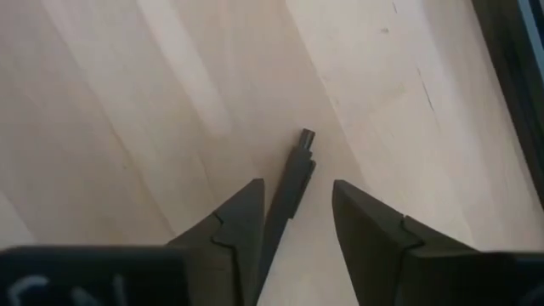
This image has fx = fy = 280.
Question: How far apart are the fingertips and the black pen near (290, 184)? (in centimeters)
Answer: around 2.3 cm

